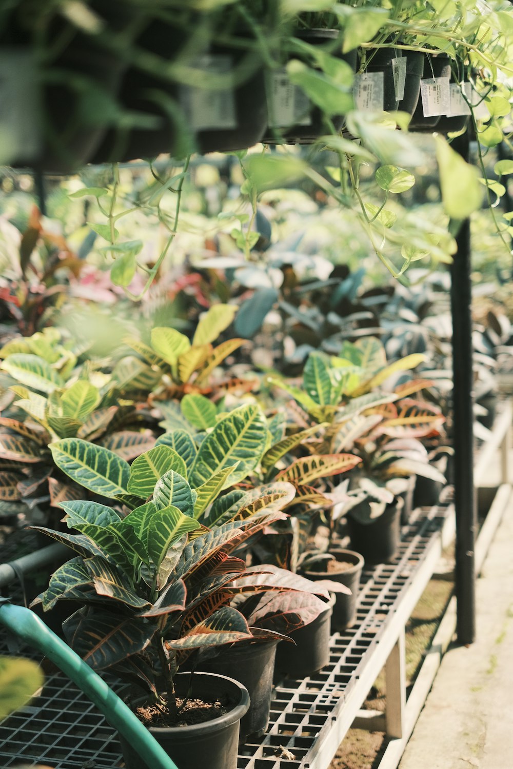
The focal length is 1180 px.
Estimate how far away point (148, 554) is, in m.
1.87
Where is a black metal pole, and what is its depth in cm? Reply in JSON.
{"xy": [462, 424], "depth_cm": 296.2}
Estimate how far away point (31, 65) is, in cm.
110.8
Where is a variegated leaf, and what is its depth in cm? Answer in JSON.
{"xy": [109, 638], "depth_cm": 176.7}
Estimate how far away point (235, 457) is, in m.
2.12
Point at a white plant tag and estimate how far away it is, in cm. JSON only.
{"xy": [210, 98], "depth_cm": 127.8}
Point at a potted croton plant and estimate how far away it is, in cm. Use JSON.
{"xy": [175, 561], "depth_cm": 183.8}
